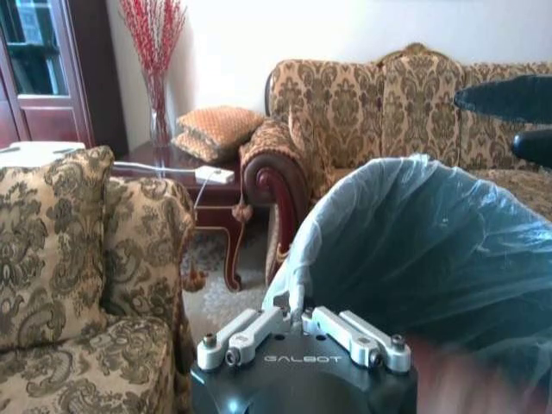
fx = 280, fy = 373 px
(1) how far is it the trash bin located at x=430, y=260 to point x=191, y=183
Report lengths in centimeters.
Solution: 138 cm
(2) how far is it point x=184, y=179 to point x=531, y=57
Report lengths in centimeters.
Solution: 252 cm
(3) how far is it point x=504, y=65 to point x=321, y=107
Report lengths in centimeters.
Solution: 122 cm
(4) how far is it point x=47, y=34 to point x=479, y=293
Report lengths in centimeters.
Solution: 228 cm
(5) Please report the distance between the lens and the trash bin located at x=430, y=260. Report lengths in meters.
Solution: 0.24 m
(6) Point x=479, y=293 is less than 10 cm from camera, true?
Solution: nope
